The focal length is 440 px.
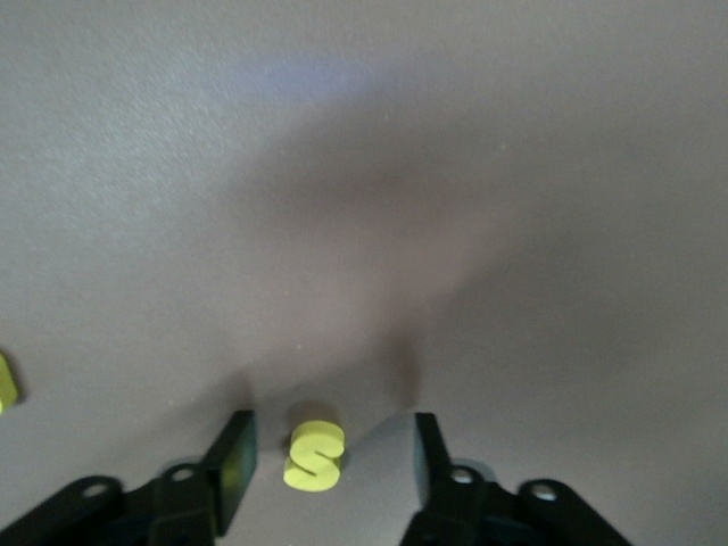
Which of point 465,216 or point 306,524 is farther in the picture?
point 306,524

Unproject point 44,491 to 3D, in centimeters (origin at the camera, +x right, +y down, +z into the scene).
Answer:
(-11.8, 8.0, 16.0)

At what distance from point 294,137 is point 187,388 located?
0.307 ft

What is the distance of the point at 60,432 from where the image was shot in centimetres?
15.4

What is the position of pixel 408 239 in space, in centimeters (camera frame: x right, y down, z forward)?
(1.4, -1.2, 14.6)

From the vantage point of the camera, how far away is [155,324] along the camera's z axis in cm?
14.7

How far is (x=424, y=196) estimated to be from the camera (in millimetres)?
142

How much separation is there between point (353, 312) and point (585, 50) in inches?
4.34

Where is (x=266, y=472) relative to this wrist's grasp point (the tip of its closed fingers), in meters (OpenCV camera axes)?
(-0.027, 0.015, 0.001)

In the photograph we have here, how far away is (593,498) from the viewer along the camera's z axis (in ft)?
0.58

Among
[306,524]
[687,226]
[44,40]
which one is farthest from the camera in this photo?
[306,524]

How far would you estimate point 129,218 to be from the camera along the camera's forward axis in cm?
13.8

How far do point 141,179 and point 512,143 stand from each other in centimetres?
11.7

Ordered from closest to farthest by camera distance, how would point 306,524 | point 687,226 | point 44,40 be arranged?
point 44,40 → point 687,226 → point 306,524

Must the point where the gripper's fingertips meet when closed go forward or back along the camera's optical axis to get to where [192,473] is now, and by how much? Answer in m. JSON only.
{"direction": "back", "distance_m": 0.048}

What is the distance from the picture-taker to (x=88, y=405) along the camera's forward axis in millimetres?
152

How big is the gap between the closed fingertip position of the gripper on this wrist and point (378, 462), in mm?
19

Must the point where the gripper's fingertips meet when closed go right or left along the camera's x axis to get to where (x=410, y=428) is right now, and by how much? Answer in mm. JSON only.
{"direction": "right", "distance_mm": 27}

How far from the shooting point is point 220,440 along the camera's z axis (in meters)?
0.13

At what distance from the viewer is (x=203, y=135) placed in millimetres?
133

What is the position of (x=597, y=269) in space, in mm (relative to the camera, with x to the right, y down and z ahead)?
(81, -2, 153)

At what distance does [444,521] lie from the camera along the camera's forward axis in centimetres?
9.1

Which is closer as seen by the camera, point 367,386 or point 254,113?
point 254,113

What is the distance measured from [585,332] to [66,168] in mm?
181

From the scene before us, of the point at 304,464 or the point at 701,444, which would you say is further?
the point at 701,444

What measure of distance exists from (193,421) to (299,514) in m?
0.06

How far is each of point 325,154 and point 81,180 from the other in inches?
2.96
